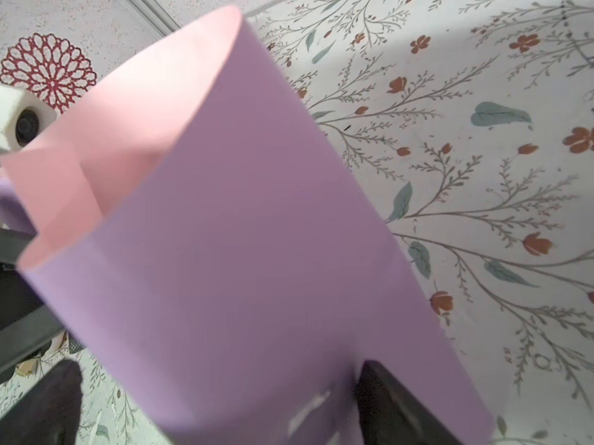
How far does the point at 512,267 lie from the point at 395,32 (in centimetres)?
22.2

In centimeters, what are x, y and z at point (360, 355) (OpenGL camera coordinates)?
(1.6, -3.4, -10.7)

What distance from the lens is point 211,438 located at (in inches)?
3.34

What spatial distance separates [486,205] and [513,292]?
0.048 m

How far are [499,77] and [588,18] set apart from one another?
51mm

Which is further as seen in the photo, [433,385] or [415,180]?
[415,180]

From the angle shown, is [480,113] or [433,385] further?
[480,113]

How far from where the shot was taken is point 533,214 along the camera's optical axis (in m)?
0.220

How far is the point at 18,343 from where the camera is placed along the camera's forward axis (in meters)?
0.103

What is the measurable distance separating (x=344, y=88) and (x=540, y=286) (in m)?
0.215

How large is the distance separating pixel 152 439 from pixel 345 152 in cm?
28.1

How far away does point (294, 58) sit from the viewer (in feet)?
1.356

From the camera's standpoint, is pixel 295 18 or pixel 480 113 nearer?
pixel 480 113

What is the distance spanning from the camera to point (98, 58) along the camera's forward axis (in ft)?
1.966

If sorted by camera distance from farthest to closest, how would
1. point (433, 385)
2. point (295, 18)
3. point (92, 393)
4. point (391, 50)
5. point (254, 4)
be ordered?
point (254, 4) > point (295, 18) > point (92, 393) > point (391, 50) > point (433, 385)

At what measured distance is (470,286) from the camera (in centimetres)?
22.1

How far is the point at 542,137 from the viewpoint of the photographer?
234 mm

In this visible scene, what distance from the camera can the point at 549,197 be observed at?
0.219 metres

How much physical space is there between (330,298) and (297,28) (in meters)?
0.424

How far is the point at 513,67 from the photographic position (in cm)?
26.1

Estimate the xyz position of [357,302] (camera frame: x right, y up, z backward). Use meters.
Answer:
(0.015, -0.020, -0.103)

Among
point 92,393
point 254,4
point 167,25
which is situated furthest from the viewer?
point 167,25

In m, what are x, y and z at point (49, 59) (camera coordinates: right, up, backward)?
(-0.454, 0.280, -0.534)
